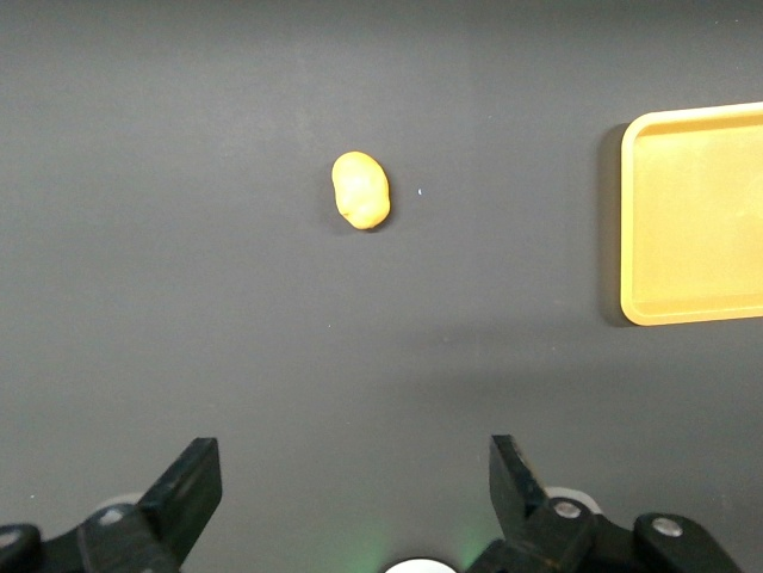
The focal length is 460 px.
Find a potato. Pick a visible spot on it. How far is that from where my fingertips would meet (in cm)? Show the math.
Where the fingertips would meet: pixel (356, 466), depth ≈ 16.4 cm
Potato: pixel (360, 190), depth ≈ 54.6 cm
Ahead = object depth - fingertip depth = 54.6 - 16.4 = 38.2 cm
Right of the fingertips ≈ -1.9 cm
Down from the fingertips ≈ -18.2 cm
Straight-line distance = √(ahead² + right² + down²) = √(38.2² + (-1.9)² + (-18.2)²) = 42.4 cm
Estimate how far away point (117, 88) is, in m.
0.58
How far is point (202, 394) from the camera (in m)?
0.65
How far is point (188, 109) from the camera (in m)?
0.58
